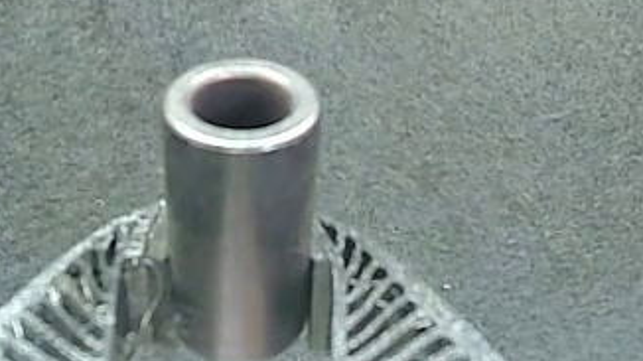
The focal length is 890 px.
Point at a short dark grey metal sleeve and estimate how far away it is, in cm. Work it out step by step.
Location: (241, 119)
Edge pixels: (166, 211), (312, 211)
Span in the image = 312 - 166 = 146 px
Actual span ~ 1.8 cm
Distance = focal length * actual span / span in the image = 890 * 1.8 / 146 = 11.0 cm
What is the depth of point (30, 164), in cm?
20.1
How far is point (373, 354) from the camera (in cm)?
9.8
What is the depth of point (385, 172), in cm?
21.0
